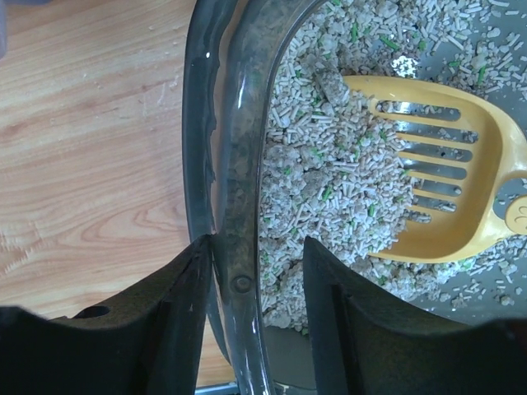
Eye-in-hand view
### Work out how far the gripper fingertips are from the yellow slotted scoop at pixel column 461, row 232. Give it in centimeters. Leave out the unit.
13

